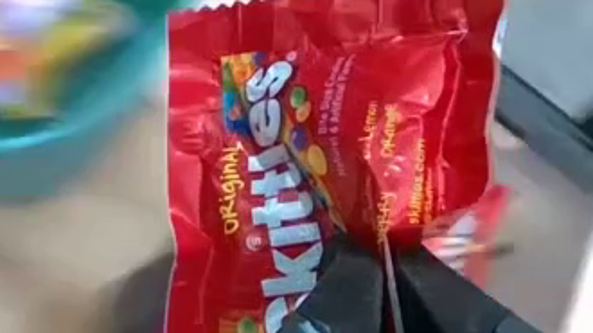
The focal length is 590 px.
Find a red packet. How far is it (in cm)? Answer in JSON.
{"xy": [335, 80], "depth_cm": 11.1}
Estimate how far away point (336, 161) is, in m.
0.107
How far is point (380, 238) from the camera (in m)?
0.100
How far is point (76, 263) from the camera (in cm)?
24.0
